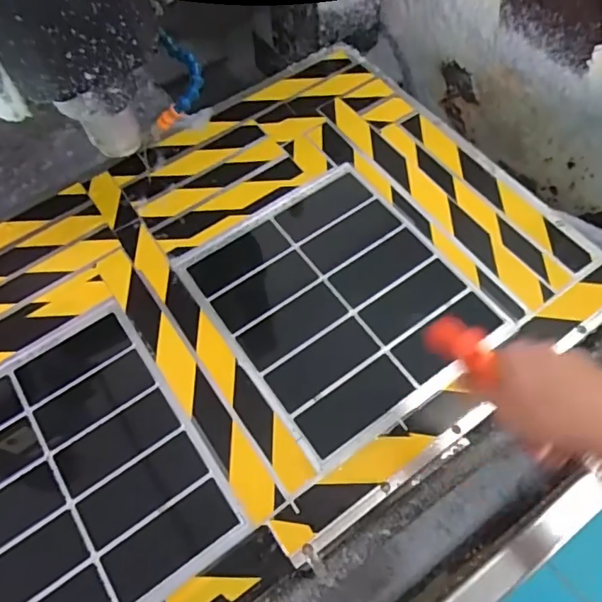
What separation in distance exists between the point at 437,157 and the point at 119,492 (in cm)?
59.1

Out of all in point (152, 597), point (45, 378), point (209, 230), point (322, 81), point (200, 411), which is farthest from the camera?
point (45, 378)

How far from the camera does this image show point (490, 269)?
64.3cm

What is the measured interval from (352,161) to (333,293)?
218mm

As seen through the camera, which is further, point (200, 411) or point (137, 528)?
point (200, 411)

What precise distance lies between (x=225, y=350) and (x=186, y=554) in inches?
8.54

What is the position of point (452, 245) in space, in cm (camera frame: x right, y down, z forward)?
(19.6, -7.2, 66.0)

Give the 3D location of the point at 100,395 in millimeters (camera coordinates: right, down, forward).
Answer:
(-435, 205, 1111)

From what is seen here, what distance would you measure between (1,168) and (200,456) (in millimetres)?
630

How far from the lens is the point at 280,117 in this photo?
2.524 feet

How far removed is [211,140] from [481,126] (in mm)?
553

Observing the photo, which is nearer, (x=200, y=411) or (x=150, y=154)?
(x=200, y=411)

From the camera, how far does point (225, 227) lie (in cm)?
68.2

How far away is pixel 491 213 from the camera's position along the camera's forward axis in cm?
68.0

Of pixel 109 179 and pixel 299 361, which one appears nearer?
pixel 299 361

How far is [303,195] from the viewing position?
0.703 meters

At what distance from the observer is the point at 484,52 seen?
898 mm

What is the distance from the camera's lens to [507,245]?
0.659 metres

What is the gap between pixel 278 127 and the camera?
2.498 ft

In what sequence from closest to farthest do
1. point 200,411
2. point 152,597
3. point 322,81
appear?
point 152,597 → point 200,411 → point 322,81

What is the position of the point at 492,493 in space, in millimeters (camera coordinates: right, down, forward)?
(278, 279, 744)

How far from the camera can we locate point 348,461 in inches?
21.20

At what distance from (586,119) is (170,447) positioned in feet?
2.542
